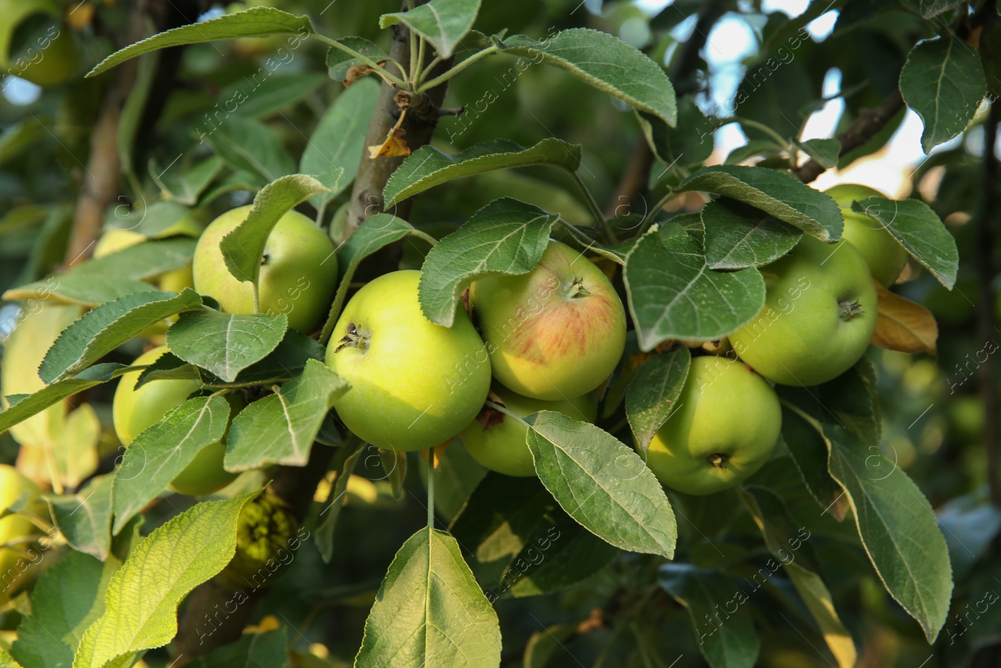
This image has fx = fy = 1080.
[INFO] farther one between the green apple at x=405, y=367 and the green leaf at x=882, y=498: the green leaf
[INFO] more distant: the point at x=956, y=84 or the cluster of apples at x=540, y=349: the point at x=956, y=84
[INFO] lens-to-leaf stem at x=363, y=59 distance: 41.8 cm
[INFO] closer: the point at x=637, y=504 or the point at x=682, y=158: the point at x=637, y=504
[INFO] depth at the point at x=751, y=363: 43.2 cm
